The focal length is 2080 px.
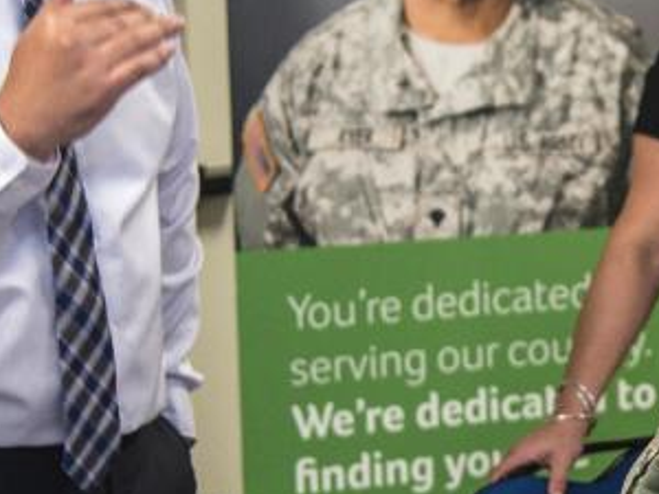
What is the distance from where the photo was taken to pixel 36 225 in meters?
2.41

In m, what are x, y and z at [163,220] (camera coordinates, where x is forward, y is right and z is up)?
(2.66, -0.21, 0.03)

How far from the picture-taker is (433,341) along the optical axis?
336cm

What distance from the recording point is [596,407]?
2862 millimetres

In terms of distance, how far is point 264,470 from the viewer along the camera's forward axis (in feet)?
10.8

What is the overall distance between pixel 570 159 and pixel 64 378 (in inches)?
48.0

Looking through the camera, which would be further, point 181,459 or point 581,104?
point 581,104

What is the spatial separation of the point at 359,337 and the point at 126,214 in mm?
885

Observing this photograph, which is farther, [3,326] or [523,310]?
[523,310]

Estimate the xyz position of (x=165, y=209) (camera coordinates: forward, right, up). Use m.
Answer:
(2.65, -0.20, 0.05)

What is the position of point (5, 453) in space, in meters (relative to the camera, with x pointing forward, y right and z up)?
(2.42, -0.36, -0.23)

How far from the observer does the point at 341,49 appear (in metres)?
3.27

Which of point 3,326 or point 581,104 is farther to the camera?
point 581,104

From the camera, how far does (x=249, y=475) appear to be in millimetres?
3300

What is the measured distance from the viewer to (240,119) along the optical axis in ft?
10.7

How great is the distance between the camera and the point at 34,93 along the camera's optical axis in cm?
212

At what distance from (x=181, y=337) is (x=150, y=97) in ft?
1.05

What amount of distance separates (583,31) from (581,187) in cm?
25

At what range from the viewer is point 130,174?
253cm

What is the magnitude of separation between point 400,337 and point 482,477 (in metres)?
0.28

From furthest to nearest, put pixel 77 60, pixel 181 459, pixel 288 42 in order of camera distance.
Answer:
pixel 288 42 → pixel 181 459 → pixel 77 60

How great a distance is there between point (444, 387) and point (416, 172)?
362 millimetres

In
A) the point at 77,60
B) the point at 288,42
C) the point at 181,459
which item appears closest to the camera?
the point at 77,60
